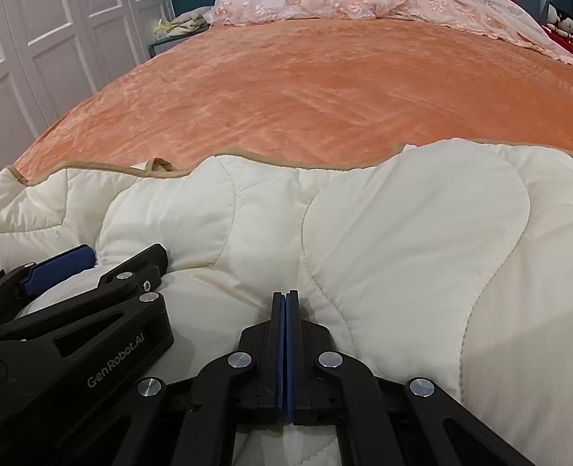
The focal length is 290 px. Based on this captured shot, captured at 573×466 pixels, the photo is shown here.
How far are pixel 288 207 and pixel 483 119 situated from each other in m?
0.249

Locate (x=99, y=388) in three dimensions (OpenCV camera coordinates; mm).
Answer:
(-50, 41, 57)

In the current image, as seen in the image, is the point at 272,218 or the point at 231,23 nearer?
the point at 272,218

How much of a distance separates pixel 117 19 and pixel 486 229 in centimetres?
179.5

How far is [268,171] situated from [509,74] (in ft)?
1.751

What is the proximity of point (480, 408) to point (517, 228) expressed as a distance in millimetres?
72

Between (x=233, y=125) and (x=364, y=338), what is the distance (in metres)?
0.237

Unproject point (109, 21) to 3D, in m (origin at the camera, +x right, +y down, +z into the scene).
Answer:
(-0.925, -1.098, 1.002)

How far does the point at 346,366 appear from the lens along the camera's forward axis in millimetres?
74

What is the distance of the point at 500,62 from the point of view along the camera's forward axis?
1.388 ft

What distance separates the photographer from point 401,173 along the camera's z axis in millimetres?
125

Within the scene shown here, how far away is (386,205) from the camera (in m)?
0.120

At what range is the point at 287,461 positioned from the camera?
66 mm

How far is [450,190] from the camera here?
11.0 cm

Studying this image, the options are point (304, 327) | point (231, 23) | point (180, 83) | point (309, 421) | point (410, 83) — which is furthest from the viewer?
point (231, 23)

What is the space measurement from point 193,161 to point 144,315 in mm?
176

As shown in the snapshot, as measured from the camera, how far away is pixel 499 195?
10.2 cm

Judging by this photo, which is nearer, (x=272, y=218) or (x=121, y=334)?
(x=121, y=334)

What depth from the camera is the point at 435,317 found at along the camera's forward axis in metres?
0.084

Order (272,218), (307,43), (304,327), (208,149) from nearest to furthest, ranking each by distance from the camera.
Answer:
(304,327) → (272,218) → (208,149) → (307,43)

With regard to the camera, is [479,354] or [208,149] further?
[208,149]

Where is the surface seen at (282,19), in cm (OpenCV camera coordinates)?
(-1.9, -81.6, 90.4)

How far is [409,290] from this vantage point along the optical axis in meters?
0.094
